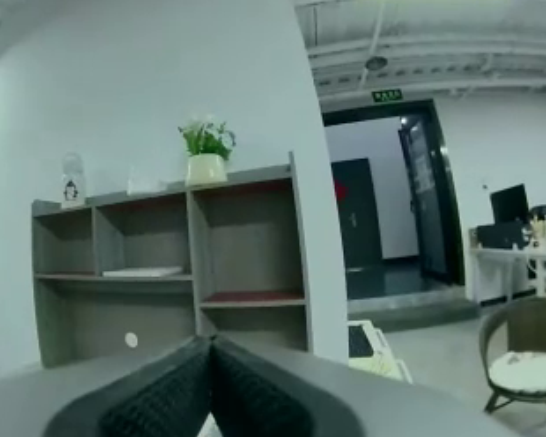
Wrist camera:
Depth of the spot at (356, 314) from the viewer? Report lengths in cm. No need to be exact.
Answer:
approx. 276 cm
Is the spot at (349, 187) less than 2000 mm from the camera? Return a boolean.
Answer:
false
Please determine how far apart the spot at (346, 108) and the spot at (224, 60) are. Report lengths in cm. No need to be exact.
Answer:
approx. 271 cm
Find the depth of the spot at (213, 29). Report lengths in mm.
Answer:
approx. 723 mm
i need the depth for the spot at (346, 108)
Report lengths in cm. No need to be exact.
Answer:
approx. 308 cm
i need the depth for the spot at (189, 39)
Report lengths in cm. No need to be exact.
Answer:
approx. 73 cm
